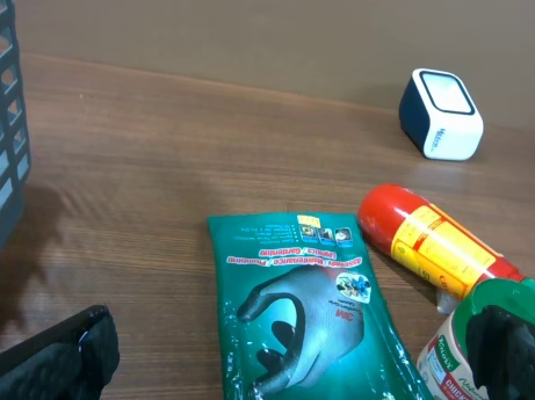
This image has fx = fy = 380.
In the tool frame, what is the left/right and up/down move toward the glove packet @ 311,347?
The sideways and vertical offset from the gripper's axis to the glove packet @ 311,347 is 0.8 centimeters to the right and 12.6 centimeters down.
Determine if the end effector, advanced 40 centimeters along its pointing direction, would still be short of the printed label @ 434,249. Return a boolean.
false
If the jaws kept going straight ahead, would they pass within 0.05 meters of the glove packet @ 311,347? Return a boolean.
false
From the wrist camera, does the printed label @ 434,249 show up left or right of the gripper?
It's right for the printed label @ 434,249.
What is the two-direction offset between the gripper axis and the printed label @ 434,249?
Go 10.7 centimeters to the right and 9.9 centimeters down.
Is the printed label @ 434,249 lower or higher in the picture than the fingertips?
The printed label @ 434,249 is higher in the picture.
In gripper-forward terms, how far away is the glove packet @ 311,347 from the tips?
Roughly 10.5 centimeters.
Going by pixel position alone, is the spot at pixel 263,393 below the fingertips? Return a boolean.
True.
